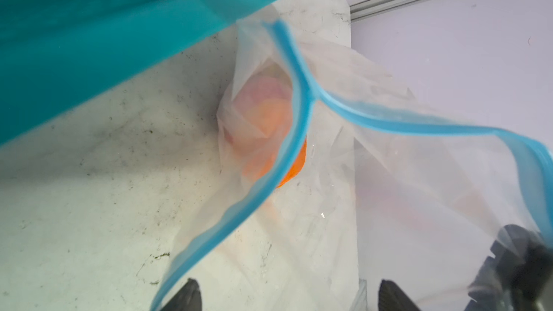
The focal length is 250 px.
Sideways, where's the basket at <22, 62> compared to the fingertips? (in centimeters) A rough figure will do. left 5
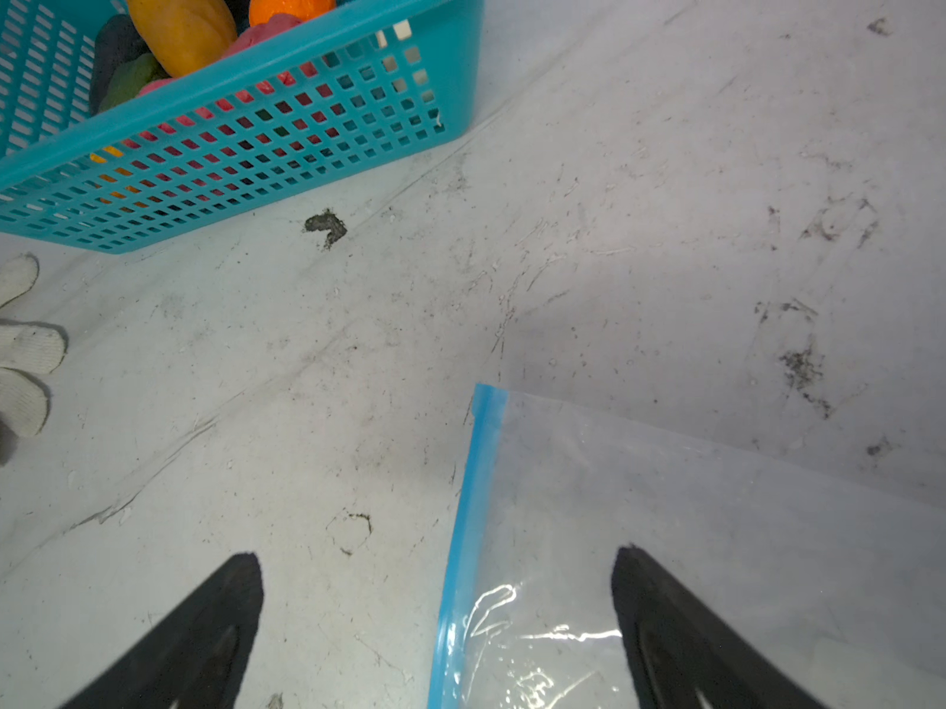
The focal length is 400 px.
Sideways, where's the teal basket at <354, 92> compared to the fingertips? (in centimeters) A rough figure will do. left 3
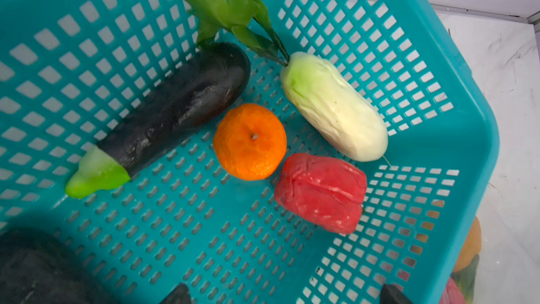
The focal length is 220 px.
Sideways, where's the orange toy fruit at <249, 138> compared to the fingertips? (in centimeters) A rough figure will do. left 3
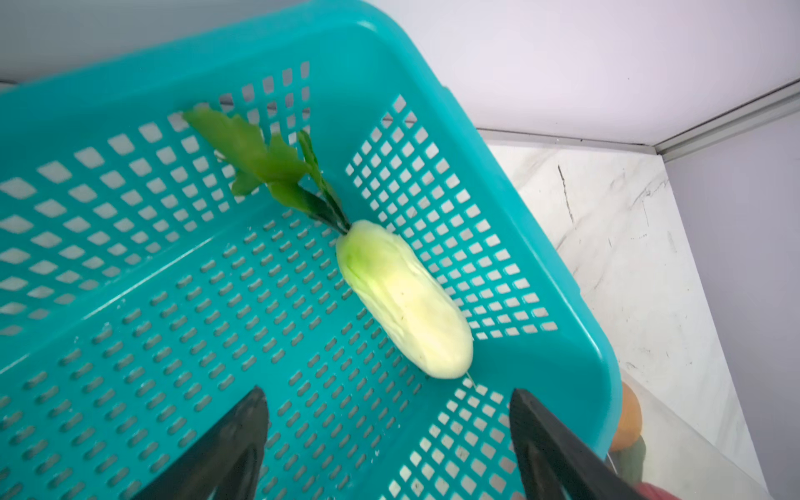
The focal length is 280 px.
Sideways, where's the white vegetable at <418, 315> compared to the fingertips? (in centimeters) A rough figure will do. right 2
